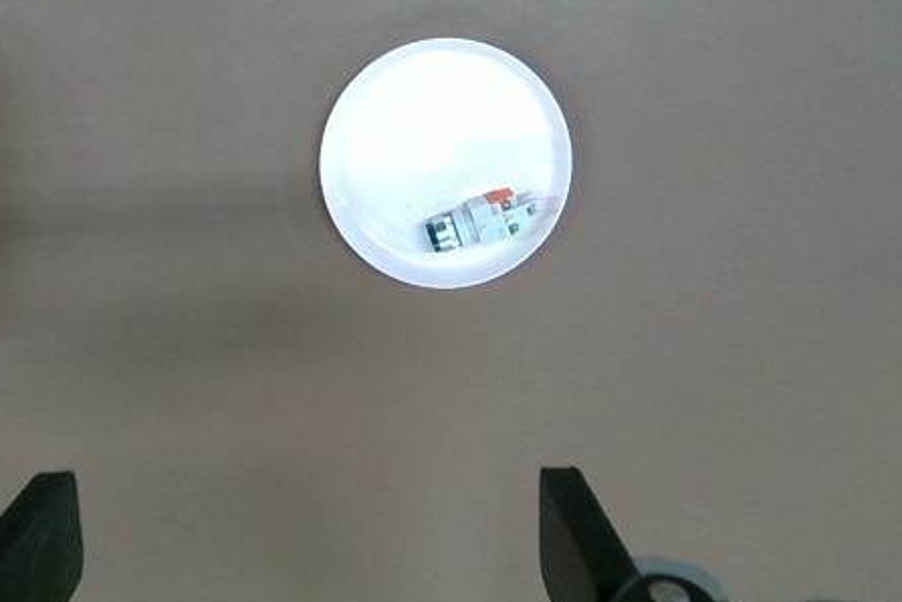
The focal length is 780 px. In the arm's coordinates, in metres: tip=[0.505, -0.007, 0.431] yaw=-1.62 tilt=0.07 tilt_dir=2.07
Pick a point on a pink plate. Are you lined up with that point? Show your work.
Pink plate: at (446, 162)
Where the gripper would land: (375, 191)
Offset right in the image ≈ 0.054 m
Offset up in the image ≈ 0.022 m
Image right, in the arm's axes = (cos(yaw), sin(yaw)) = (cos(-1.62), sin(-1.62)) = (-0.049, -0.999)
Image up, in the arm's axes = (-sin(yaw), cos(yaw)) = (0.999, -0.049)
Move = offset right · image right + offset up · image up = 0.054 · (-0.049, -0.999) + 0.022 · (0.999, -0.049) = (0.019, -0.055) m
New position = tip + move = (0.505, -0.007) + (0.019, -0.055) = (0.524, -0.062) m
Length of the move = √(0.019² + (-0.055)²) = 0.058 m
Lined up (within 0.02 m)? 0.058 ≥ 0.02, so no
